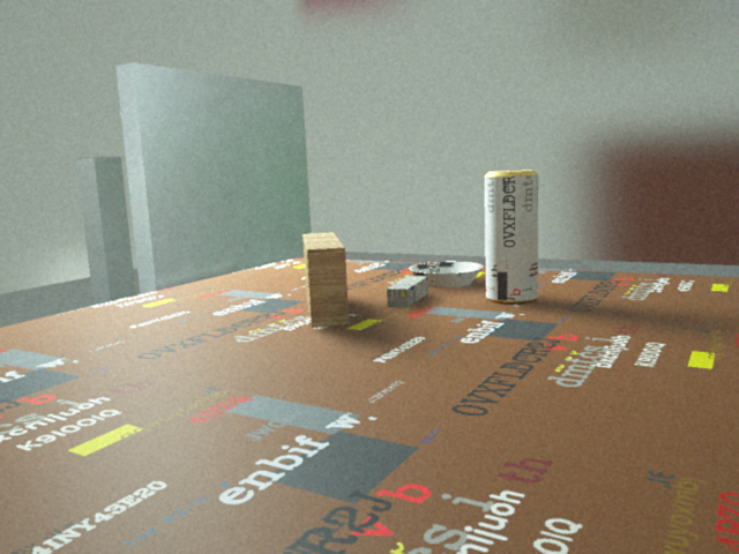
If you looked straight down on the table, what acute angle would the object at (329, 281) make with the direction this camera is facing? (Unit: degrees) 7
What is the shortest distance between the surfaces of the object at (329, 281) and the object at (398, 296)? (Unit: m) 0.05
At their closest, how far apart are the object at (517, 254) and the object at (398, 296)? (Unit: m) 0.07
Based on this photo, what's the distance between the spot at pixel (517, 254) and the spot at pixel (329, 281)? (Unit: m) 0.19
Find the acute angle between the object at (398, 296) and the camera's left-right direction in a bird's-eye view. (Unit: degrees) 69
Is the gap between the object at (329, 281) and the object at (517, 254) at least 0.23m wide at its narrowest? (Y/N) N.
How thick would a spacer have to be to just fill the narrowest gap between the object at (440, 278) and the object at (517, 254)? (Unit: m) 0.06
